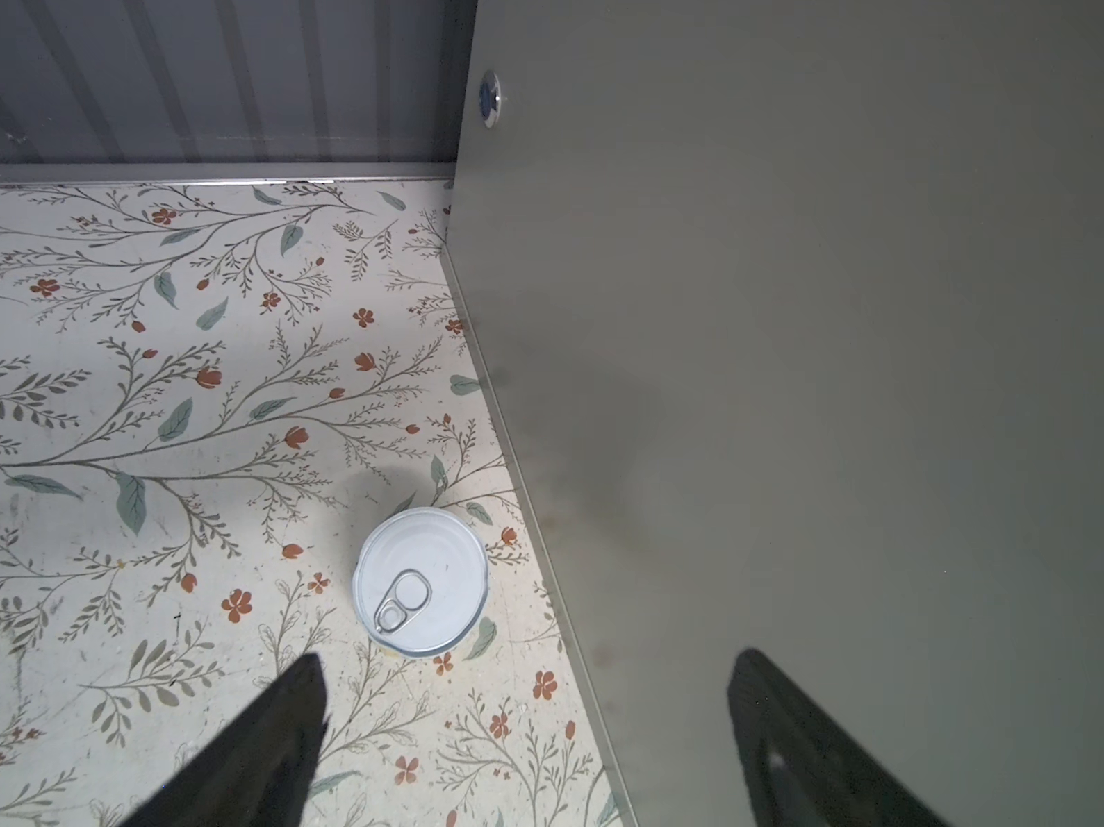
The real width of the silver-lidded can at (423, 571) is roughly 3in.
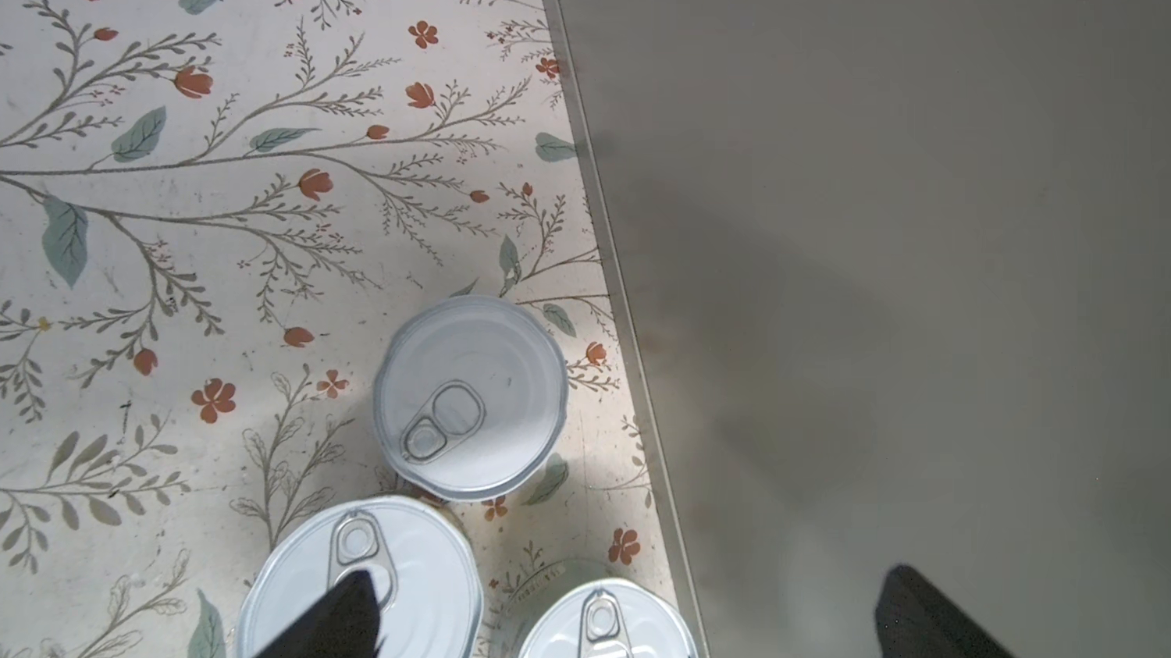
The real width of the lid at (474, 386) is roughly 3in.
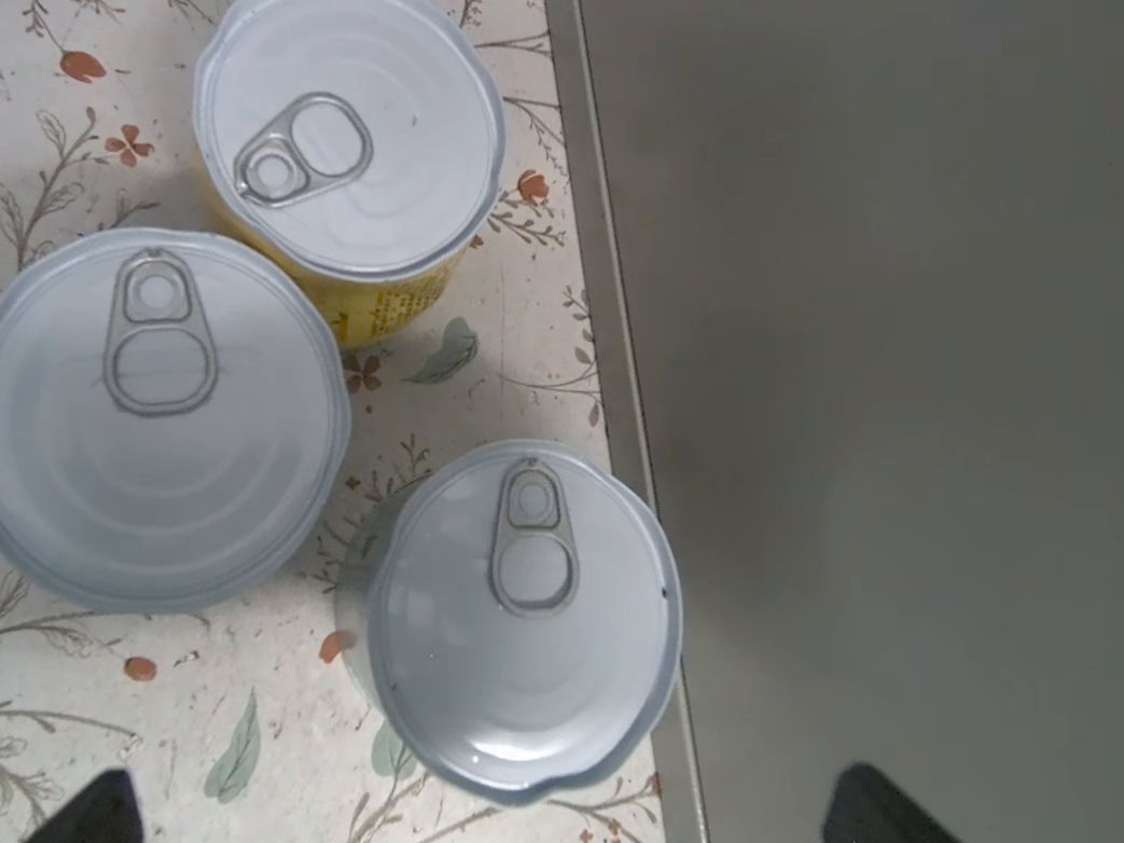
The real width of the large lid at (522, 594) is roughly 3in.
